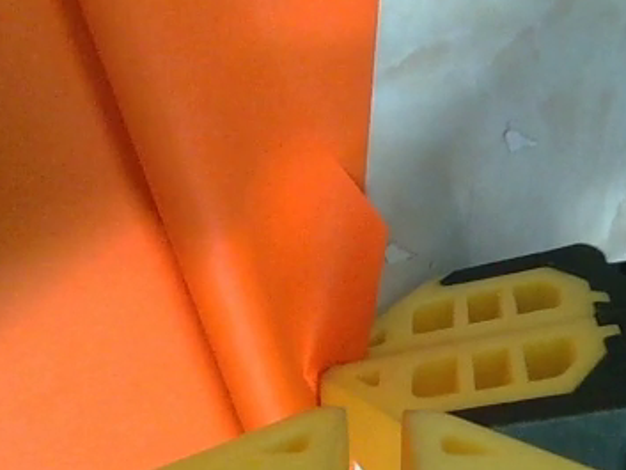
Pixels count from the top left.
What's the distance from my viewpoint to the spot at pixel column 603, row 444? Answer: about 0.123 m
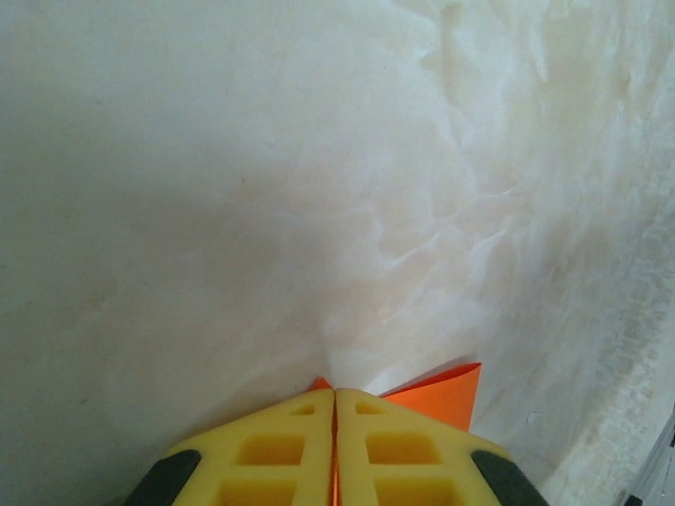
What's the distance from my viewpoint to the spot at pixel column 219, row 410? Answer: about 0.076 m
